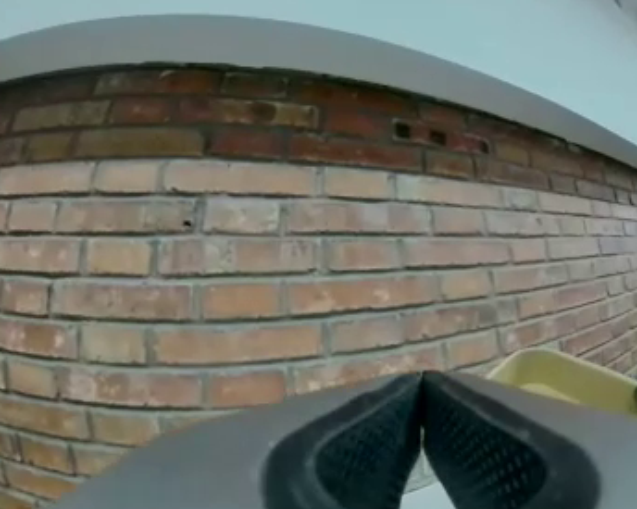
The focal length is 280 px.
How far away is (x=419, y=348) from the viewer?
1.318ft

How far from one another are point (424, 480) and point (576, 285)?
525mm

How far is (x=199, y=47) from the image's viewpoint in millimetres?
355

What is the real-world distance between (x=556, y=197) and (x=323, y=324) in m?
0.59

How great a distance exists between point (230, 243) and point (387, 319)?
0.25 meters

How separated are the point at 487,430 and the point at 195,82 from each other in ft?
1.83

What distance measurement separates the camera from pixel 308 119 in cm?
44.1

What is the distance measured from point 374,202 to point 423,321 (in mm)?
204

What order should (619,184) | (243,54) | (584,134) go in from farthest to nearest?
1. (619,184)
2. (584,134)
3. (243,54)

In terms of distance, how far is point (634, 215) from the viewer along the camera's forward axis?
0.52 metres

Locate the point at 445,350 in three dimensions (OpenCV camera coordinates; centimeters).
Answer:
(19.4, 16.0, 40.5)

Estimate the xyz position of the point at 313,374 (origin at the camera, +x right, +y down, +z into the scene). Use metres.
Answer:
(-0.012, 0.165, 0.383)

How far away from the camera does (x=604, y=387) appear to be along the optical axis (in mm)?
126

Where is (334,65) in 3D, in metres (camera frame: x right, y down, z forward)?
(0.007, -0.286, 0.384)

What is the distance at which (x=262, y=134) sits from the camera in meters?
0.43

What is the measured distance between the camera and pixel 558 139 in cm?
51.1

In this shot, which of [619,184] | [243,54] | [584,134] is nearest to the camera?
[243,54]

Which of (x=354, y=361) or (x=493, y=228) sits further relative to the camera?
(x=493, y=228)

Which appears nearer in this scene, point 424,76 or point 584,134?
point 424,76

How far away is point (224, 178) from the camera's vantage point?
16.32 inches

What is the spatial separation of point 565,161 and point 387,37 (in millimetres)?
573

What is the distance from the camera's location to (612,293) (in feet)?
1.51
